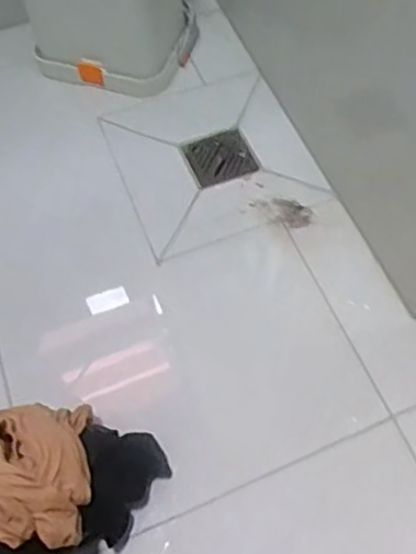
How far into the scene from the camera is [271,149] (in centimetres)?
101.4

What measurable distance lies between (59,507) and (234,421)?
0.225 m

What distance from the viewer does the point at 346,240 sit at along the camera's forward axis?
2.979ft

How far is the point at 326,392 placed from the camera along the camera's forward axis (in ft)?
2.628

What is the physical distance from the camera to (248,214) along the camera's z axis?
954 millimetres

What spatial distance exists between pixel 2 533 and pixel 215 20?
881 millimetres

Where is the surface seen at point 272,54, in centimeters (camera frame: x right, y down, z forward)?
(10.8, -36.9, 110.7)

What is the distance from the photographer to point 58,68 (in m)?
1.121

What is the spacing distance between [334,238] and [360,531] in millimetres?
381

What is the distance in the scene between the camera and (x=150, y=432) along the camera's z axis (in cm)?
75.8

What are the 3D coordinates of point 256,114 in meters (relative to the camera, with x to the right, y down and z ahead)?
(0.078, -0.257, 1.063)

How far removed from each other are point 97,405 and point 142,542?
154 millimetres

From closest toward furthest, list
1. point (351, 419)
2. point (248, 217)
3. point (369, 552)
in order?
point (369, 552) < point (351, 419) < point (248, 217)

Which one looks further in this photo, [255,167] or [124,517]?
[255,167]

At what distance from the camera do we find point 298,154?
3.276 feet

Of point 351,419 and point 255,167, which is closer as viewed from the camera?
point 351,419

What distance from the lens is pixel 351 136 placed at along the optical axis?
38.44 inches

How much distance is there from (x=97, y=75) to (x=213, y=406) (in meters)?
0.591

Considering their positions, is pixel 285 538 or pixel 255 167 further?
pixel 255 167

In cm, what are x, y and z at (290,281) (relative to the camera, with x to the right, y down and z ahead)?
(11.0, 0.5, 89.0)

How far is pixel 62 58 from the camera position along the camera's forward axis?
110.2cm

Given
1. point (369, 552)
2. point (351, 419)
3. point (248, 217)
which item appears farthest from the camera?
point (248, 217)

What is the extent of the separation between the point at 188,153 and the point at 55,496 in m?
0.555
